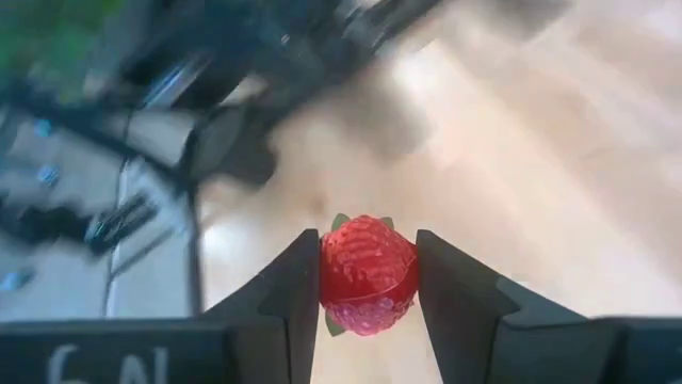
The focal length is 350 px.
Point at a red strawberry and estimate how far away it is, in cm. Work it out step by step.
Position in the image: (368, 262)
Edges: (368, 217), (368, 334)
Apparent span = 334 - 217 = 117 px
True span ≈ 3.4 cm
Distance from the camera = focal length × true span / apparent span = 350 × 3.4 / 117 = 10.2 cm
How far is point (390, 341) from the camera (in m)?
0.34
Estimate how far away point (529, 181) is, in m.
0.33
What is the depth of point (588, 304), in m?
0.27
